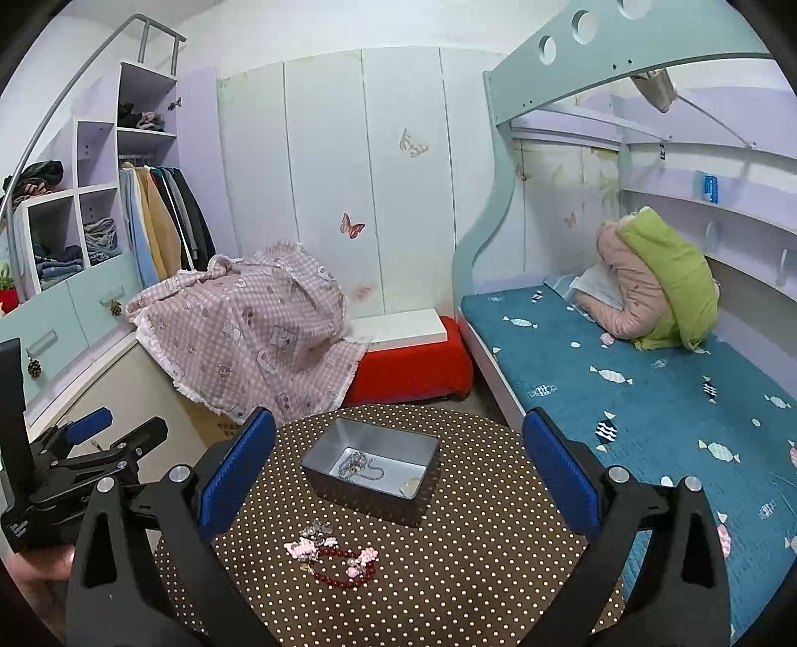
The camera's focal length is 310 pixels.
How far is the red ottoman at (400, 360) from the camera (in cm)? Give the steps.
Real span ≈ 50.5 cm
Edges: (359, 364), (468, 355)
Span in the image = √((468 - 359)² + (364 - 355)²) = 109 px
Distance from the camera = focal length × real span / span in the image = 310 × 50.5 / 109 = 143.6 cm
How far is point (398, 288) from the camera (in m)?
1.618
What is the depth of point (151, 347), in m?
0.813
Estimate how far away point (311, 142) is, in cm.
126.9
